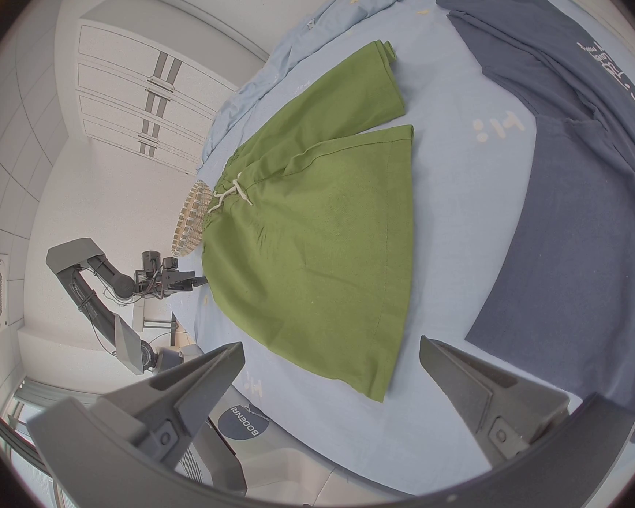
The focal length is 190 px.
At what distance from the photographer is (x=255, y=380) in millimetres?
252

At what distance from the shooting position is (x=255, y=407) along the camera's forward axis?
24.3cm

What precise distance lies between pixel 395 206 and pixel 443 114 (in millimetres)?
120

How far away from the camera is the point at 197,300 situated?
500 millimetres

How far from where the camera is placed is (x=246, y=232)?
322 mm

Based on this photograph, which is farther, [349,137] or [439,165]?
[349,137]

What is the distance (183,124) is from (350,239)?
2.017 metres

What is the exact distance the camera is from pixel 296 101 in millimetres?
226

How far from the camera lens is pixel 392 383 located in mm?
132

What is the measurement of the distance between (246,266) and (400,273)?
242 mm

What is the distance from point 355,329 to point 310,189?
0.532 ft

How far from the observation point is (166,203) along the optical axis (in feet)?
7.164

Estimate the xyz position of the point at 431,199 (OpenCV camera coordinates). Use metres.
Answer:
(0.097, -0.047, 0.142)

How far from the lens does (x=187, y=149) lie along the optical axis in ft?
5.309

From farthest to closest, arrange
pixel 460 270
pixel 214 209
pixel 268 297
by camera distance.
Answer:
pixel 214 209 > pixel 268 297 > pixel 460 270

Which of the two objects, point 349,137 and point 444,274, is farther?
point 349,137

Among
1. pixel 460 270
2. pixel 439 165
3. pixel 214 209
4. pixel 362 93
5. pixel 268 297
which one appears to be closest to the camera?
pixel 460 270

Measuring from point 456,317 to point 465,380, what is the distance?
80 mm

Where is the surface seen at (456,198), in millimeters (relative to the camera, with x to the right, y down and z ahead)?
(113, -45, 128)

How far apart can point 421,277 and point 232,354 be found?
0.139 meters

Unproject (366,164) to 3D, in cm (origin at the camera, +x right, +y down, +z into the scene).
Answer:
(4.8, -8.9, 17.4)

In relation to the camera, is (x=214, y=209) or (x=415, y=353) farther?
(x=214, y=209)

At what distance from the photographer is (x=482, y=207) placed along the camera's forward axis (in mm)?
113
